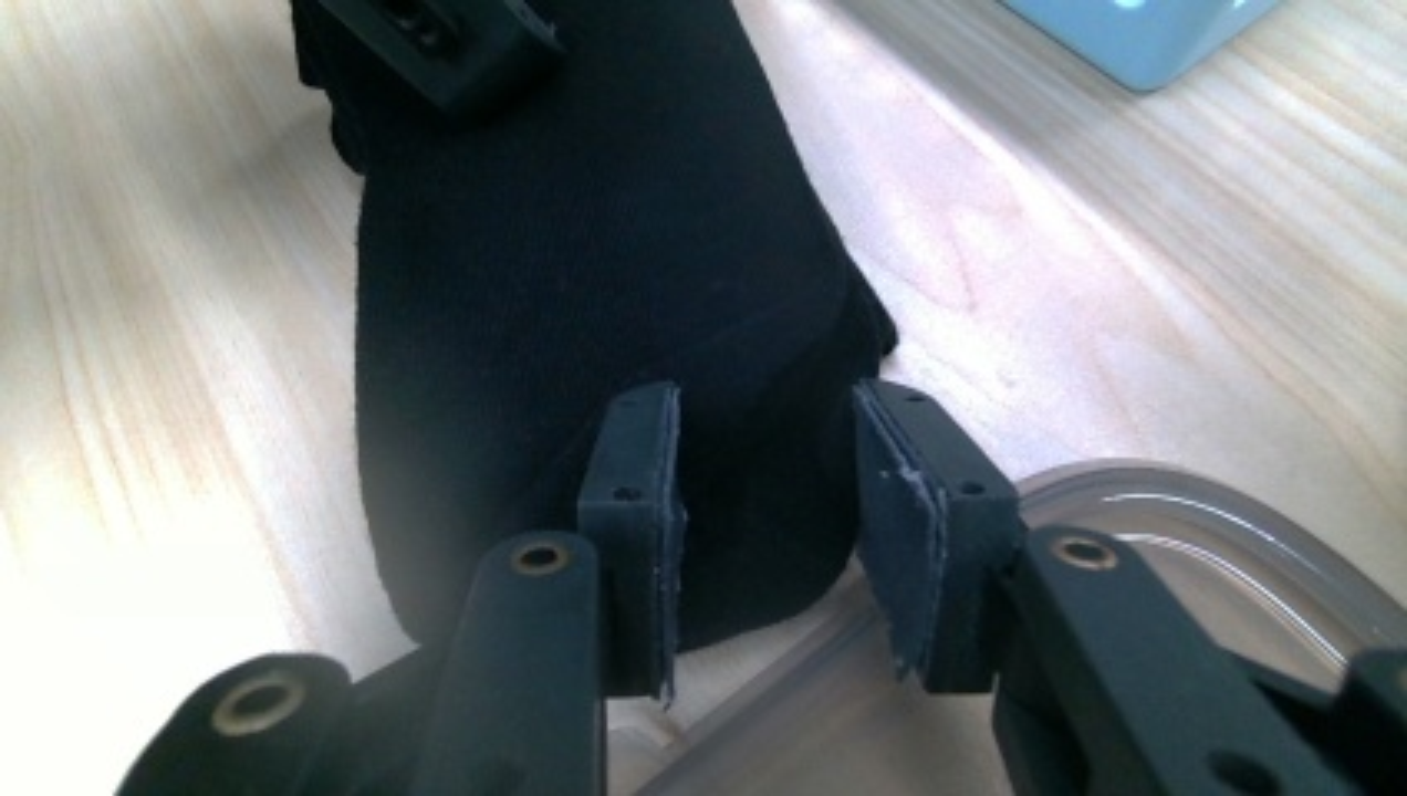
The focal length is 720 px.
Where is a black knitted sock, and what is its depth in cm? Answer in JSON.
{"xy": [602, 257], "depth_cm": 11.6}
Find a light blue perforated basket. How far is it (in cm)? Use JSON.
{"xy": [1139, 38], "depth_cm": 13.4}
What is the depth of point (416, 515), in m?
0.10
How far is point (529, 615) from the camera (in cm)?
6.2
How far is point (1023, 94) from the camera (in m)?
0.15
